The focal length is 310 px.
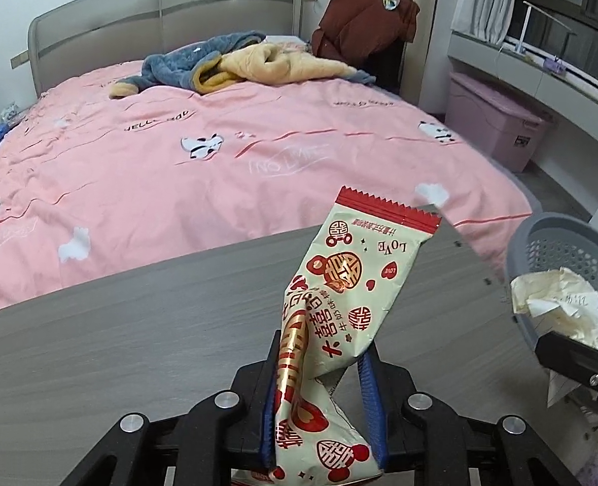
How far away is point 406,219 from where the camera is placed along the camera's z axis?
11.5cm

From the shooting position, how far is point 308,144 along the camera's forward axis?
50.1 cm

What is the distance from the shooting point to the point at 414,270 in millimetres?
259

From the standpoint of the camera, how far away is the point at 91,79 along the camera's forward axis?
48.20 inches

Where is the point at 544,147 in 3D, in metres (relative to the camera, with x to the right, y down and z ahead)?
(1.673, -0.714, 1.600)

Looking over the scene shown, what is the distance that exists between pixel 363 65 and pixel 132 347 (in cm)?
159.1

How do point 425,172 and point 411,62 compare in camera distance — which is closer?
point 425,172

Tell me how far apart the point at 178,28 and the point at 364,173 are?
1.888 meters

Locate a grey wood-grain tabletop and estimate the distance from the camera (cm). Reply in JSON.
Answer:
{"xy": [92, 356], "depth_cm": 19.1}

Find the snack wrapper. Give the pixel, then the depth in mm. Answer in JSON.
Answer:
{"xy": [346, 294], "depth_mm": 108}

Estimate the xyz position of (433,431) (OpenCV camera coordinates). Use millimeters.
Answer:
(31, 44, 58)

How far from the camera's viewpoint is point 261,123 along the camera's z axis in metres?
0.560

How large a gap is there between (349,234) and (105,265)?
1.133ft

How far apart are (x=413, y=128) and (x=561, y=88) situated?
1.313 m

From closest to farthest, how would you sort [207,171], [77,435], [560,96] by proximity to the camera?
[77,435], [207,171], [560,96]

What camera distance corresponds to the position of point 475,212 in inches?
18.39

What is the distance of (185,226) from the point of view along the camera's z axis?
0.385m

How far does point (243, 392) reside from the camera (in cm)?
7.9
